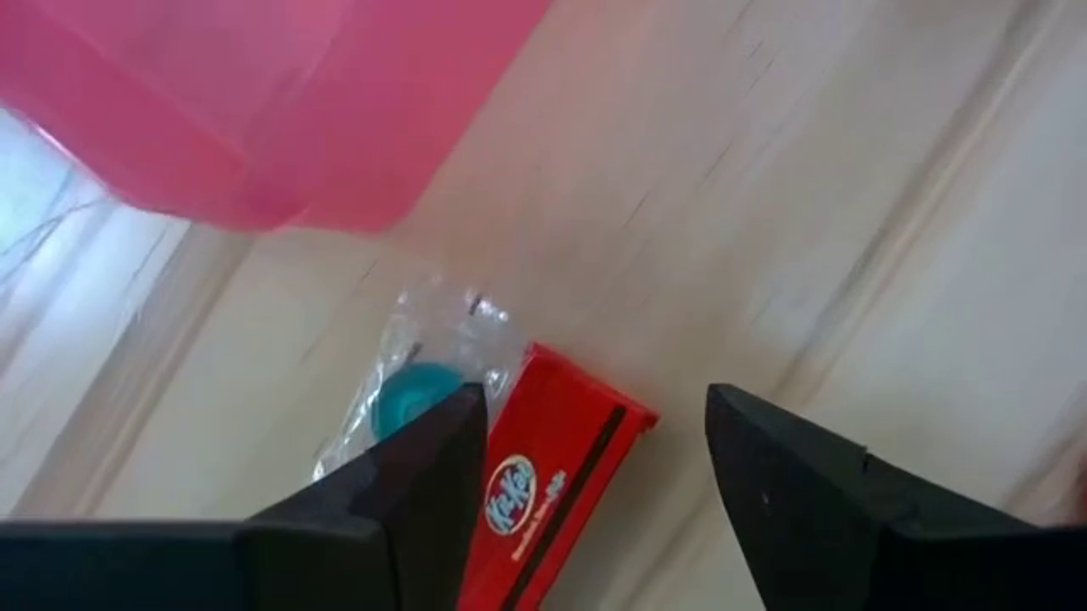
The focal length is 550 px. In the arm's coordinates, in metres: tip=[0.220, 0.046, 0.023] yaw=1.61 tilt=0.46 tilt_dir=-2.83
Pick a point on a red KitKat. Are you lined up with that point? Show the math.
Red KitKat: at (552, 476)
Where the gripper would land: (604, 398)
Error right in the picture ≈ -0.013 m
Error up in the picture ≈ -0.020 m
Picture right, in the arm's axes = (cos(yaw), sin(yaw)) = (cos(1.61), sin(1.61)) = (-0.039, 0.999)
Picture up, in the arm's axes = (-sin(yaw), cos(yaw)) = (-0.999, -0.039)
Move = error right · picture right + error up · picture up = -0.013 · (-0.039, 0.999) + (-0.020) · (-0.999, -0.039) = (0.020, -0.012) m
Target = tip + move = (0.220, 0.046) + (0.020, -0.012) = (0.240, 0.034) m
Length of the move = √(0.020² + (-0.012)²) = 0.023 m
Lined up (within 0.02 m)? 0.023 ≥ 0.02, so no
